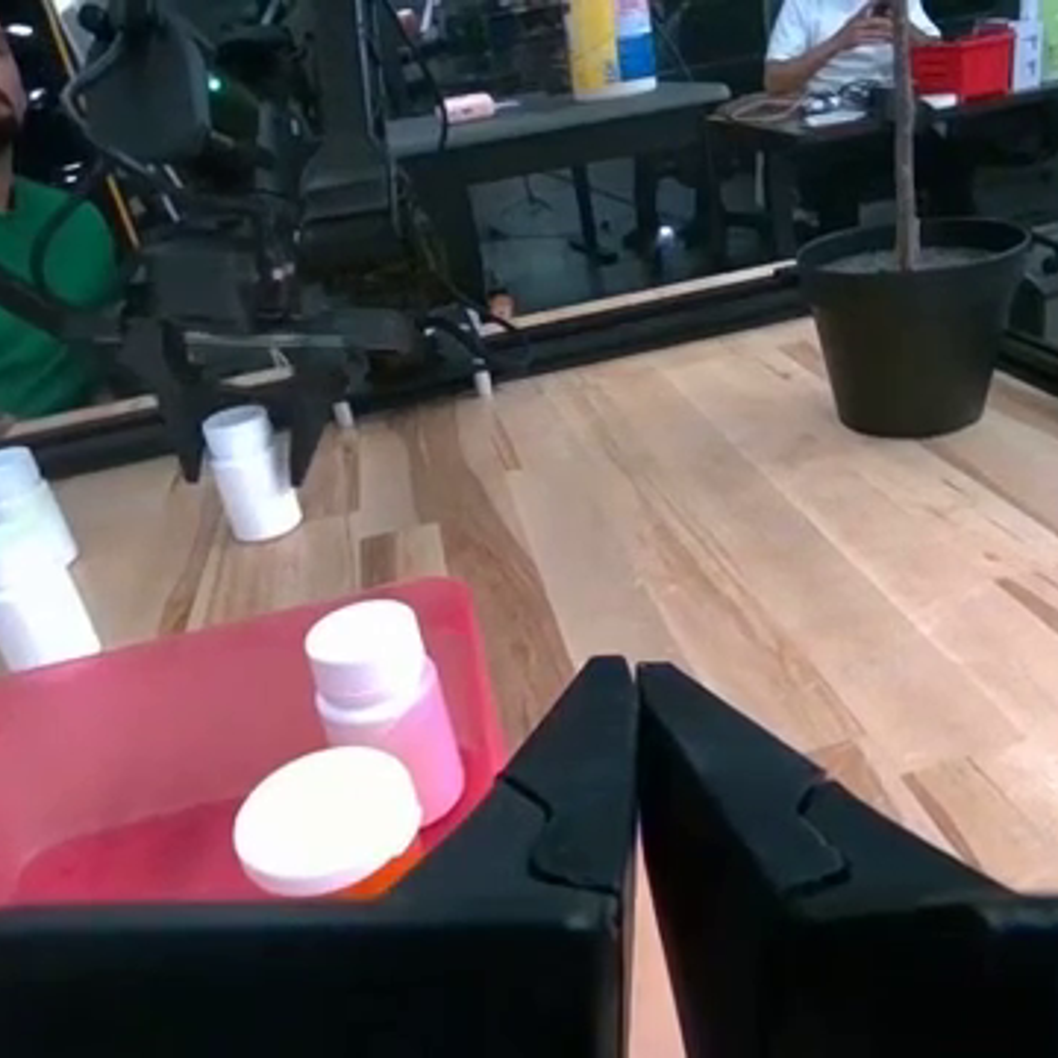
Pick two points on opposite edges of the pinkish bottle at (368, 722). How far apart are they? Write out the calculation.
Actual size ≈ 3.9 cm
Edge pixels: (326, 736), (441, 698)
Size in pixels = √((441 - 326)² + (736 - 698)²) = 121 px
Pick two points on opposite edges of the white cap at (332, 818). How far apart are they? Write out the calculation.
Actual size ≈ 4.5 cm
Edge pixels: (241, 864), (410, 780)
Size in pixels = √((410 - 241)² + (864 - 780)²) = 189 px
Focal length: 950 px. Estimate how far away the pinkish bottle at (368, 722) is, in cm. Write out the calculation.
Distance = focal length · actual size / size in pixels = 950 · 3.9 / 121 = 30.6 cm
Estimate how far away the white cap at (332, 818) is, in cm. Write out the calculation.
Distance = focal length · actual size / size in pixels = 950 · 4.5 / 189 = 22.6 cm
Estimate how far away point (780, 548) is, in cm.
45.4
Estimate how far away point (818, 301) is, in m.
0.533
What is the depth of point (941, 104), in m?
2.660
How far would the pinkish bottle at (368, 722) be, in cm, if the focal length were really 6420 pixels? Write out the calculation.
Distance = focal length · actual size / size in pixels = 6420 · 3.9 / 121 = 206.9 cm
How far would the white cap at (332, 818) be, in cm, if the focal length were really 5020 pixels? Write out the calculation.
Distance = focal length · actual size / size in pixels = 5020 · 4.5 / 189 = 119.5 cm
